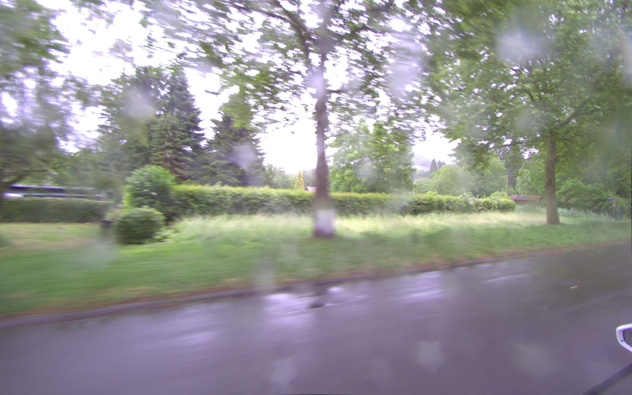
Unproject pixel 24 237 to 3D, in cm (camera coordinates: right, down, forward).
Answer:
(-1418, 174, 1566)

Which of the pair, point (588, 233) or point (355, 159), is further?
point (355, 159)

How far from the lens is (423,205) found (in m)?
31.9

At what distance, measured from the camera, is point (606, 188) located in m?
52.4

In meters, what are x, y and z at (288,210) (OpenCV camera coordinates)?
(-2.28, 0.74, 24.77)

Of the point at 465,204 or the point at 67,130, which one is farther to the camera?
the point at 465,204

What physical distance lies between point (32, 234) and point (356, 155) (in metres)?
24.7

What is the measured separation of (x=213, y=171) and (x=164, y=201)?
64.2 ft

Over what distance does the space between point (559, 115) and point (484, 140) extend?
3.77 m

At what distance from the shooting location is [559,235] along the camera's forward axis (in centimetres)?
1180

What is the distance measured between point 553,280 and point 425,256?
2457 mm

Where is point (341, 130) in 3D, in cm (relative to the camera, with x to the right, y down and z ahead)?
(106, -306, 1486)

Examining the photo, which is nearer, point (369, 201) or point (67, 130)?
point (67, 130)

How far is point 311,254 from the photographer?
23.3 feet

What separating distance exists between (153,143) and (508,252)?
3738 cm

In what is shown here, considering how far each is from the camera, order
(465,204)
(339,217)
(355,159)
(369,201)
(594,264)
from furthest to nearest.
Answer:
(465,204) → (355,159) → (369,201) → (339,217) → (594,264)

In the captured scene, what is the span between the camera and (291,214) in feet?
73.5

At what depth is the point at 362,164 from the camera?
3122 cm

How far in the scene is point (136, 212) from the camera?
1523cm

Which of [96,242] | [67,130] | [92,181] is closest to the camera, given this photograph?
[67,130]

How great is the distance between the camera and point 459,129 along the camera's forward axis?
15723 millimetres

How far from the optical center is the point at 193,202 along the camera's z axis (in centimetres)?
2136

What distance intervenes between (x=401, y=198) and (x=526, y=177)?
162ft
